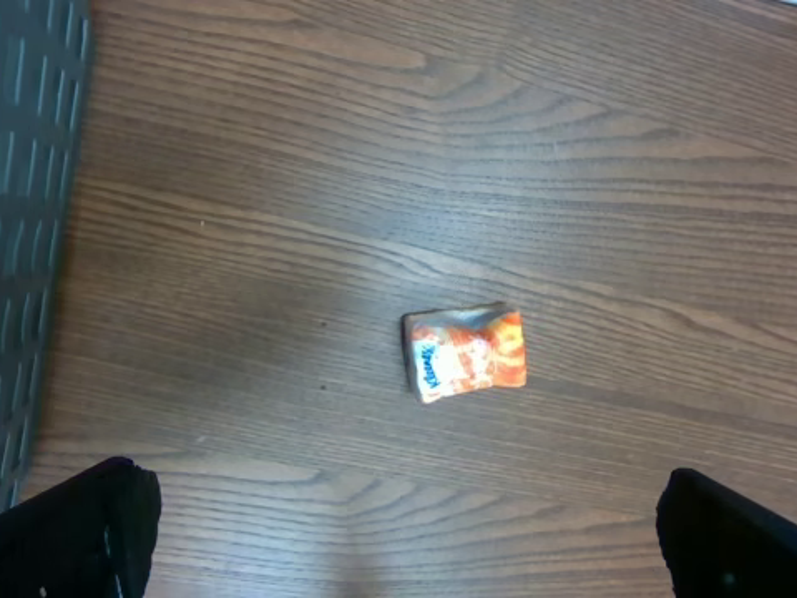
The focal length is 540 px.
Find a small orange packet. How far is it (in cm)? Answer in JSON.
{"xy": [464, 346], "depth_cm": 34.1}
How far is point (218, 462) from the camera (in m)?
0.359
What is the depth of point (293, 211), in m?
0.345
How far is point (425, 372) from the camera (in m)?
0.341
